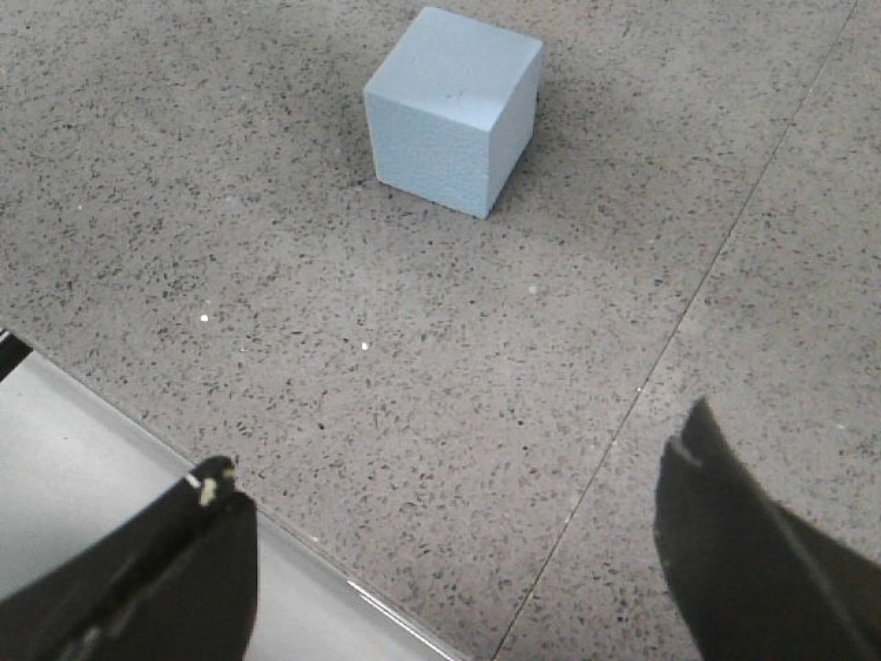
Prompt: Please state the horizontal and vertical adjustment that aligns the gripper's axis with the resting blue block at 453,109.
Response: 0.3 centimeters right / 5.2 centimeters up.

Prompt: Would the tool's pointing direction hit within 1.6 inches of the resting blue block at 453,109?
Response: No.

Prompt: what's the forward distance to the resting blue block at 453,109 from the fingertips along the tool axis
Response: 19.4 centimeters.

